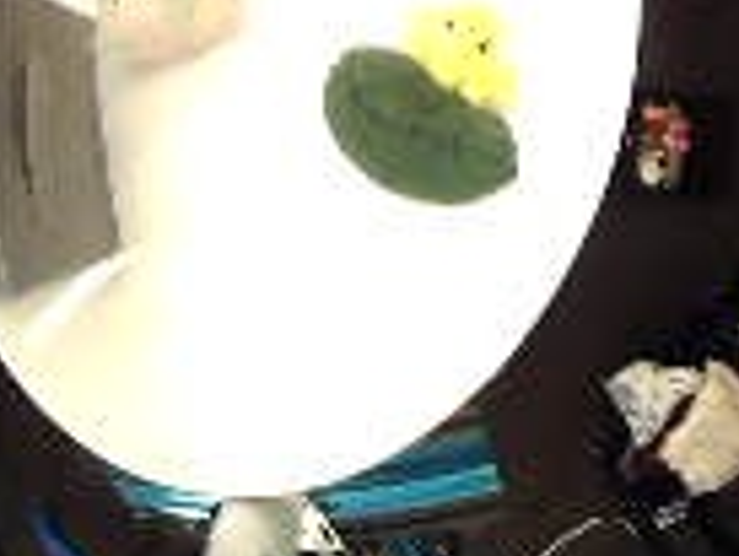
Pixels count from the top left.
Q1. Depth estimate for the surface at (698, 488), please.
A1. About 0.892 metres from the camera.

Q2. how far apart the surface at (698, 488) and the surface at (293, 105)
A2. roughly 1.326 metres

Q3. What's the distance from my viewpoint to the surface at (245, 153)?
A3. Looks like 0.362 metres.

